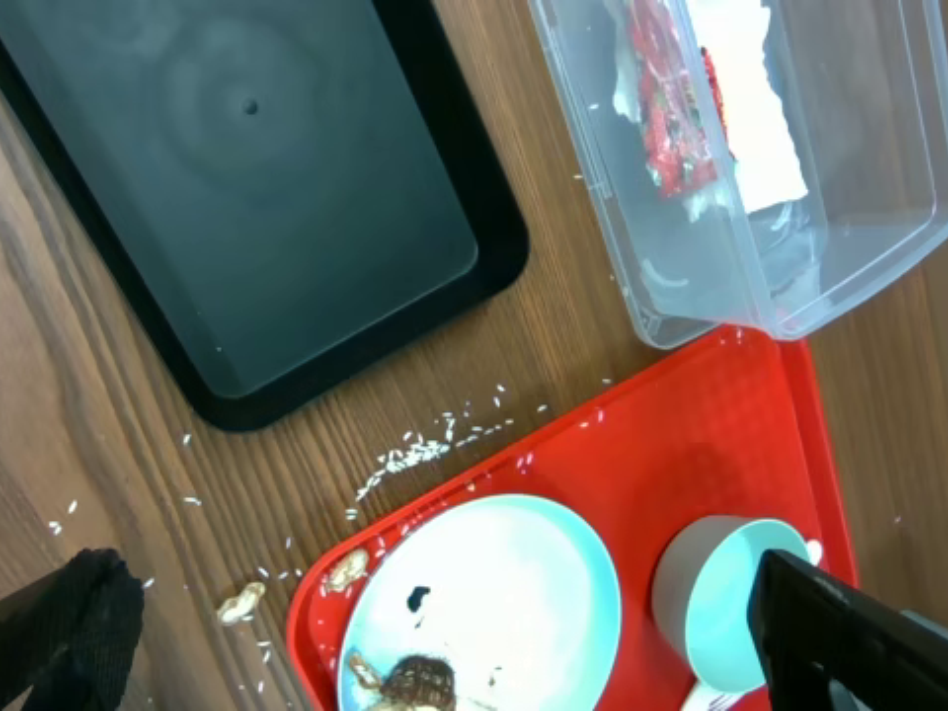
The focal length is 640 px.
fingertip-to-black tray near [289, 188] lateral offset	3.1 in left
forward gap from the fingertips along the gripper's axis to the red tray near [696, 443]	12.1 in
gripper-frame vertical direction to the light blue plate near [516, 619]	down
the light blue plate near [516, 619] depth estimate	15.4 in
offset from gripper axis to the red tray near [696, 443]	7.0 in right, 7.1 in down
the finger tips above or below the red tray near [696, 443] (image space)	below
